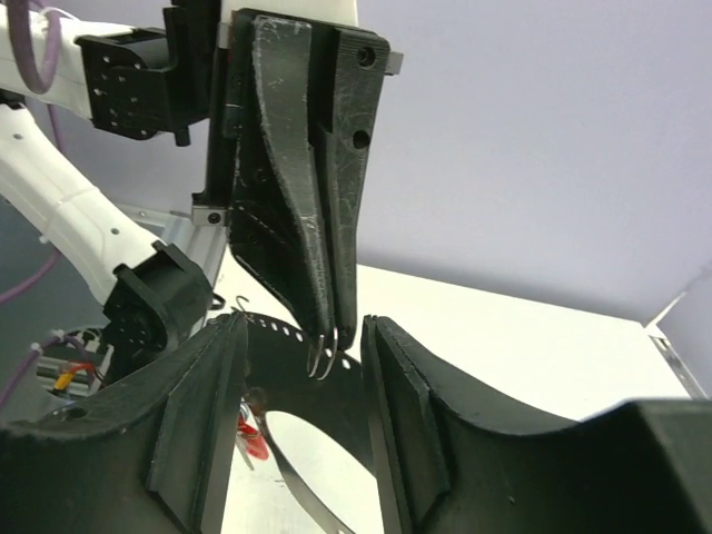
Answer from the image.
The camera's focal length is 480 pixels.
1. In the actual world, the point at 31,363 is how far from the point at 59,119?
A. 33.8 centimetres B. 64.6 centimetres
A.
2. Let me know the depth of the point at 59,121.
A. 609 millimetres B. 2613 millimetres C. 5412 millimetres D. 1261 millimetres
A.
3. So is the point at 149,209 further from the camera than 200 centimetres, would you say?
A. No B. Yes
A.
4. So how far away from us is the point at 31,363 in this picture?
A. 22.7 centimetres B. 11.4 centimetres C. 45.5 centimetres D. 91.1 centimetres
C.
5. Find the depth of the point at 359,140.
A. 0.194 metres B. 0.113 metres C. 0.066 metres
A.
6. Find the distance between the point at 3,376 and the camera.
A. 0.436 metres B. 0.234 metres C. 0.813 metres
A.
